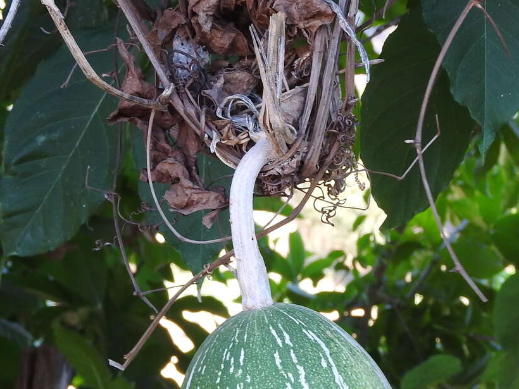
(1) Could you tell me how far apart the spot at (26, 136) and the gourd stem @ (248, 228) really are in cm?
Solution: 32.8 cm
(2) Find the distance between the gourd stem @ (248, 228) and the camera. (Unit: cm)
Solution: 82.7 cm
(3) At what distance from the camera does the spot at (26, 136) appear in cm?
Solution: 110.3 cm
(4) How much further from the lens than the spot at (299, 55) is the spot at (100, 143) in cm?
Solution: 21.7 cm
